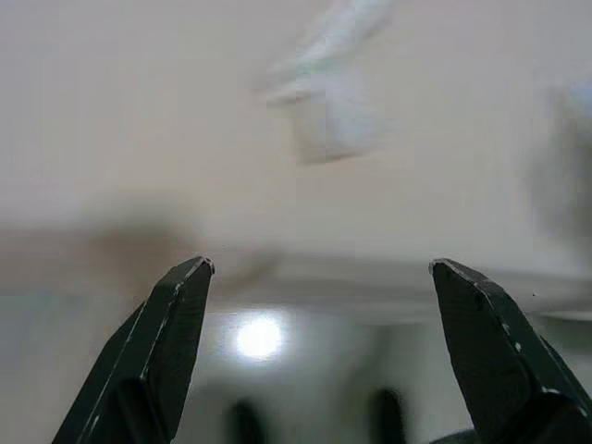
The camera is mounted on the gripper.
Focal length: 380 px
Query: Estimate how far from the lens the spot at pixel 477,357 is. Report lengths in meters. Answer in JSON.
Result: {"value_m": 0.080}
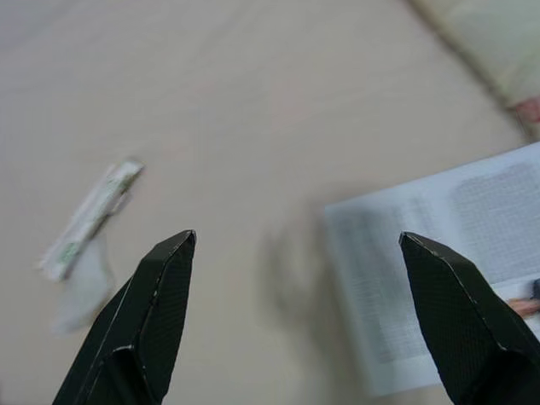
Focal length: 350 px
Query: Estimate how far from the lens the spot at pixel 384,116 is. Report lengths in meters. Answer in JSON.
Result: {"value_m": 0.310}
